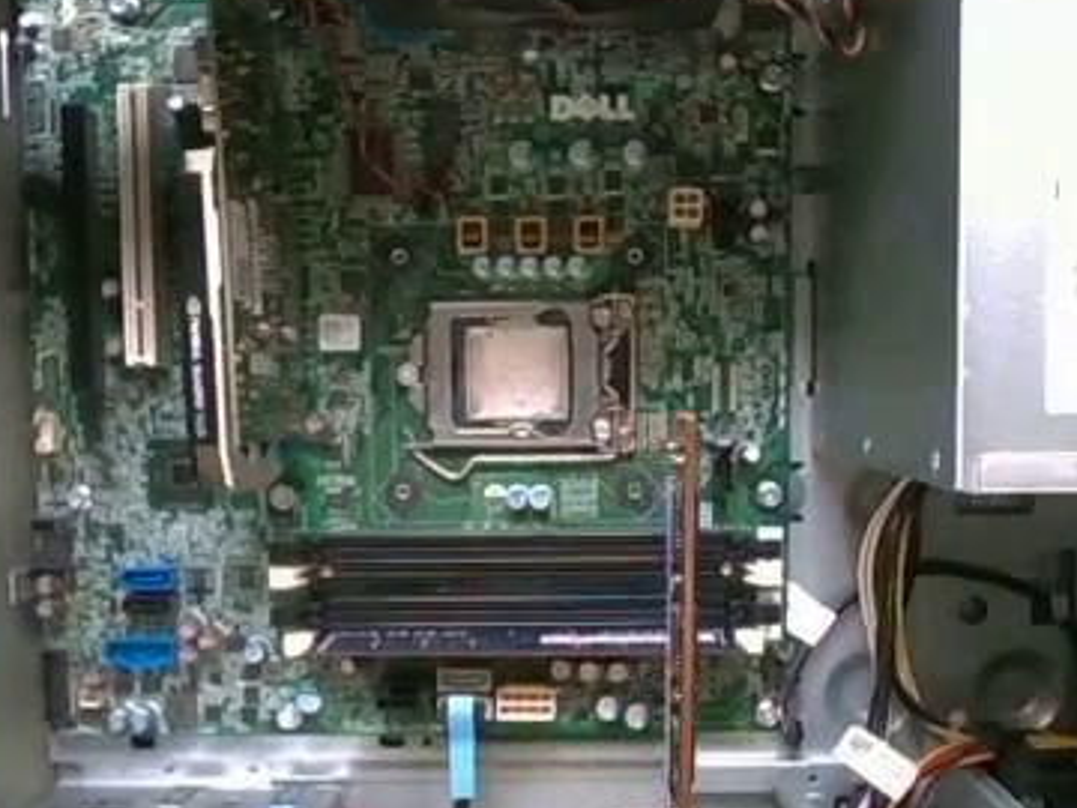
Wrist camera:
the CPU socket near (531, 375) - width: 1.8 inches
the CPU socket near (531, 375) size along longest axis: 2.8 inches
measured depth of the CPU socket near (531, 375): 14.8 inches
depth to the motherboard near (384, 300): 15.0 inches
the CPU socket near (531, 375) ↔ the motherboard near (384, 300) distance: 2.1 inches
